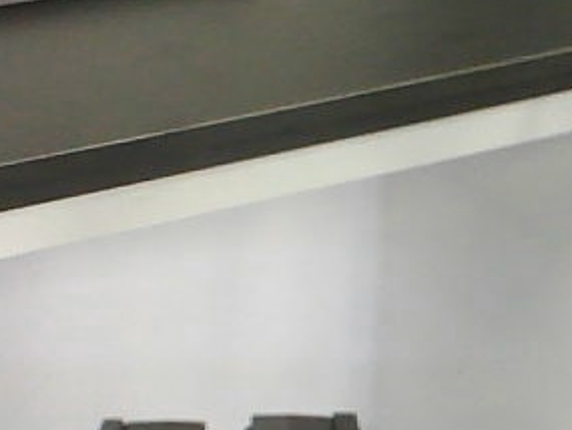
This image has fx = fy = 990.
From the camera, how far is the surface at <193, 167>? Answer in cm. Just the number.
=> 46
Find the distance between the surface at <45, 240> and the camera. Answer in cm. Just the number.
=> 45
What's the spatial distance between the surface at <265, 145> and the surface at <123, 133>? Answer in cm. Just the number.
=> 7
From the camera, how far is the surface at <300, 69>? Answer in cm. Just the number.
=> 50
